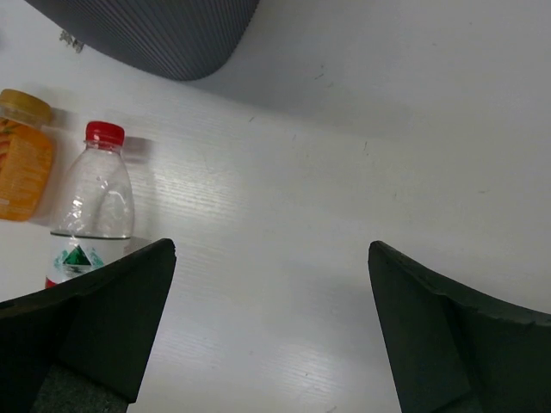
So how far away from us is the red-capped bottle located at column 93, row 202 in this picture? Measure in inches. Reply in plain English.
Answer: I'd estimate 11.2 in.
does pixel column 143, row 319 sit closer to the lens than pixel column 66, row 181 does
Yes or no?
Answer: Yes.
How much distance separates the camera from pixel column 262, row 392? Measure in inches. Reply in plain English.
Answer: Its depth is about 12.6 in.
